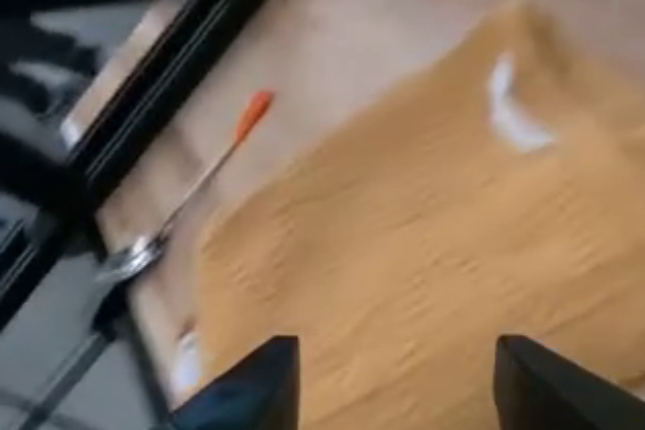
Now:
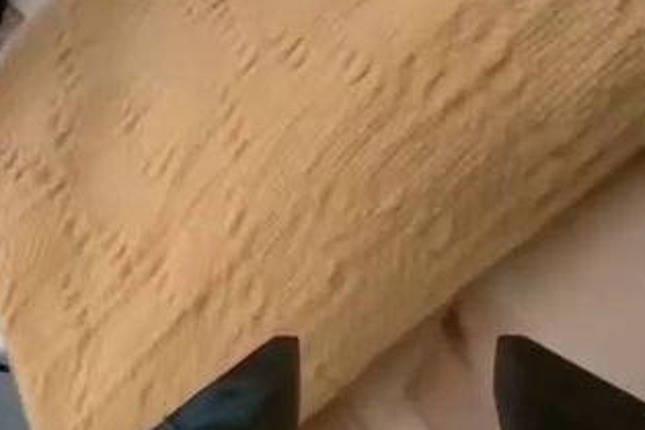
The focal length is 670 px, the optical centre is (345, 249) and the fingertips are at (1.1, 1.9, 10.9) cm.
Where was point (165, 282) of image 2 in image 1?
[345, 377]
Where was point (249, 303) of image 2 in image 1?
[403, 404]
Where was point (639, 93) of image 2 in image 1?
out of view
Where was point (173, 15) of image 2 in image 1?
[372, 212]
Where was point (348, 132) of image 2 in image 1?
[496, 323]
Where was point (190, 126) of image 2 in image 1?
[381, 287]
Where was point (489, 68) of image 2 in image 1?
[586, 312]
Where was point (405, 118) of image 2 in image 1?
[530, 322]
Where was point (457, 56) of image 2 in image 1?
[570, 301]
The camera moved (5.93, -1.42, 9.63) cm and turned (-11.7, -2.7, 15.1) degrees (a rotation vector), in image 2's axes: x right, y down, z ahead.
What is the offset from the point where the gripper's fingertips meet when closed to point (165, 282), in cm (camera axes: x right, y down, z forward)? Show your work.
In image 1: (345, 377)
Lens distortion: small
Corrected for the turn = (345, 377) rotated by (11.7, 2.7, -15.1) degrees = (391, 232)
Disparity in x = 391 - 165 = 226 px
Pixels from centre = 391 - 345 = 46 px
Depth = (focal length * move right - pixels from centre * move ahead) / disparity = (670 * 5.93 - 46 * 9.63) / 226 = (3973.1 - 442.98) / 226 = 3530.12 / 226 = 15.6 cm
Right of the camera = (x - centre x) * depth / focal length = (165 - 345) * 15.6 / 670 = -4.2 cm
Down from the camera = (y - centre y) * depth / focal length = (282 - 249) * 15.6 / 670 = 0.8 cm
From the fingertips = (right, down, depth) - fingertips = (-4.2, 0.8, 15.6) - (1.1, 1.9, 10.9) = (-5.3, -1.1, 4.7) cm
Between the fingers? no
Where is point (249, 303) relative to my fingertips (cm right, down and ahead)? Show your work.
In image 1: (403, 404)
Lens distortion: small
Corrected for the turn = (403, 404) rotated by (11.7, 2.7, -15.1) degrees = (453, 242)
Disparity in x = 453 - 249 = 204 px
Pixels from centre = 453 - 345 = 108 px
Depth = (focal length * move right - pixels from centre * move ahead) / disparity = (670 * 5.93 - 108 * 9.63) / 204 = (3973.1 - 1040.04) / 204 = 2933.06 / 204 = 14.4 cm
Right of the camera = (x - centre x) * depth / focal length = (249 - 345) * 14.4 / 670 = -2.1 cm
Down from the camera = (y - centre y) * depth / focal length = (303 - 249) * 14.4 / 670 = 1.2 cm
From the fingertips = (right, down, depth) - fingertips = (-2.1, 1.2, 14.4) - (1.1, 1.9, 10.9) = (-3.2, -0.7, 3.5) cm
Between the fingers? no
